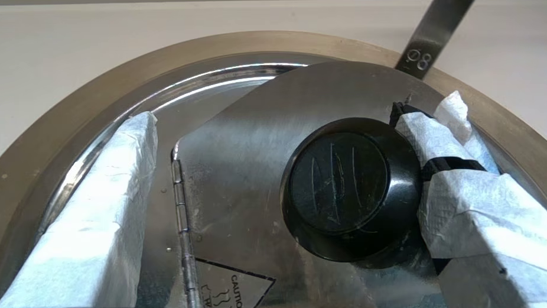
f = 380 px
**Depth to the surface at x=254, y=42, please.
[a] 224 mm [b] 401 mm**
a

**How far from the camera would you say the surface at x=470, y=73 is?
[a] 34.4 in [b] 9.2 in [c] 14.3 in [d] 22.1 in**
b

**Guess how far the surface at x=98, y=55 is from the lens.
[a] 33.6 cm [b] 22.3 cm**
b

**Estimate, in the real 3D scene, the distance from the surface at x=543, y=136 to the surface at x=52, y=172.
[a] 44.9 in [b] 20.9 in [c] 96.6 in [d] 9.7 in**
d

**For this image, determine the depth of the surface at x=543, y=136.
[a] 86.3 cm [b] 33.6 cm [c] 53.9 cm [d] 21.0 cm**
d

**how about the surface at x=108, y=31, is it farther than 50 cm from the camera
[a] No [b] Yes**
a

